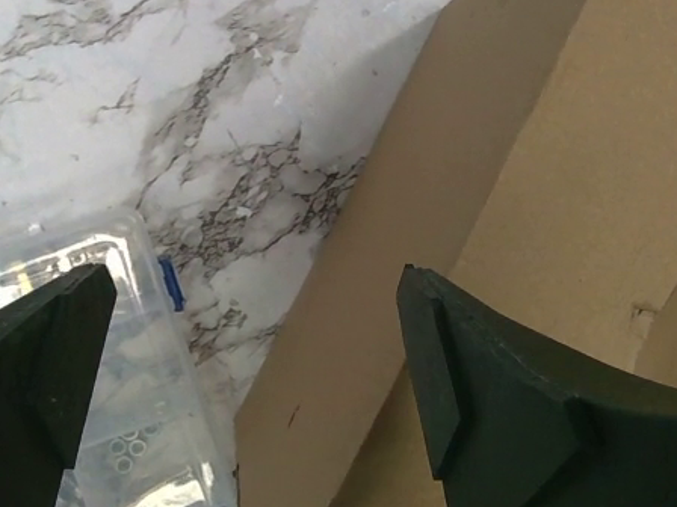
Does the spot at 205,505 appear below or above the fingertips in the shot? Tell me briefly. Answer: The spot at 205,505 appears below the fingertips in the shot.
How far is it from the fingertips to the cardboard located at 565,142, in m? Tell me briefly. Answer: 0.088 meters from the fingertips.
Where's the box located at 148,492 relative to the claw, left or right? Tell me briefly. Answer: Left!
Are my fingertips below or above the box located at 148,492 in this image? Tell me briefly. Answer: In the image, the fingertips are above the box located at 148,492.
